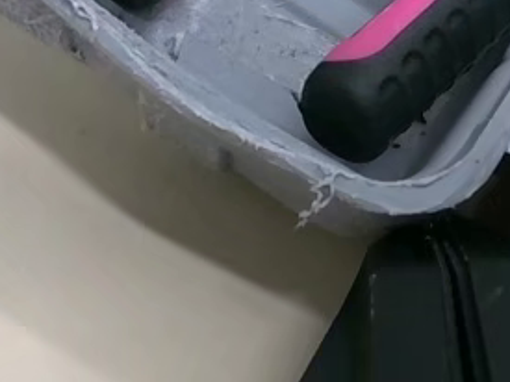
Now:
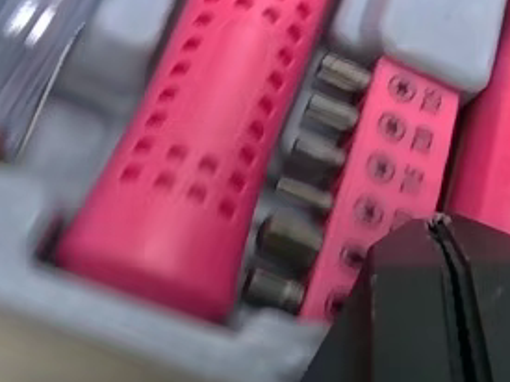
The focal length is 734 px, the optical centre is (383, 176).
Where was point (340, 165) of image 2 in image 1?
out of view
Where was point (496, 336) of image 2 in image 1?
on the gripper
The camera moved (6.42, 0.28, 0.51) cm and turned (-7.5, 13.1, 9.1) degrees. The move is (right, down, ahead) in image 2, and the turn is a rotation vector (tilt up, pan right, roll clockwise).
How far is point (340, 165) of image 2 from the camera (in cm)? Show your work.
Match in image 1: out of view, so can't triangulate
Depth ≈ 11.3 cm
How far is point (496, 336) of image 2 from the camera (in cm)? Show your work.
Match in image 1: it moves with the camera, so can't triangulate
Depth ≈ 6.7 cm
